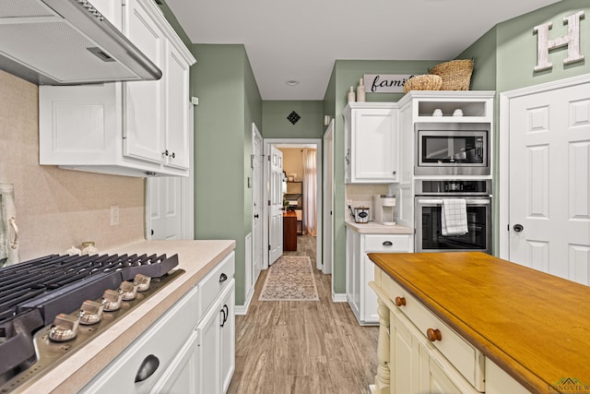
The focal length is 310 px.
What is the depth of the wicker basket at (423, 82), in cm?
301.0
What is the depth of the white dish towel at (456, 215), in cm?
286.7
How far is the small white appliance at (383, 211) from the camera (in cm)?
341.6
